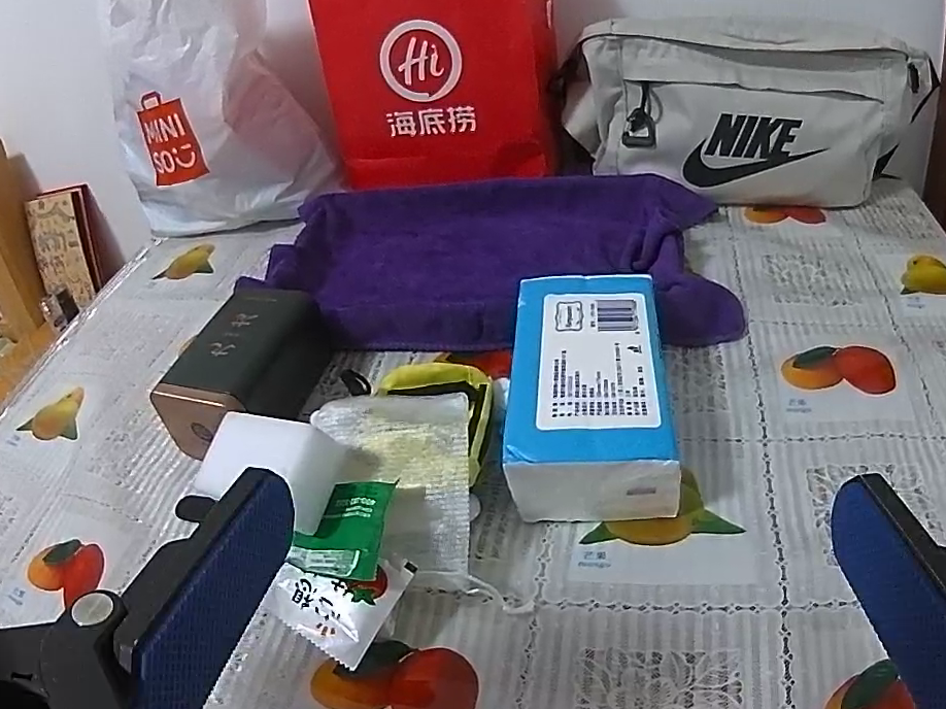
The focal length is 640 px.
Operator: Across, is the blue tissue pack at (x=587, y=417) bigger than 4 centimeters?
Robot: Yes
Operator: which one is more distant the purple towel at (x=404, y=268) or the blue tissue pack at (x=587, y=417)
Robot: The purple towel
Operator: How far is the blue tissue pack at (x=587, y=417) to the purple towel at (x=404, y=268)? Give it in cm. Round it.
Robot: 29 centimeters
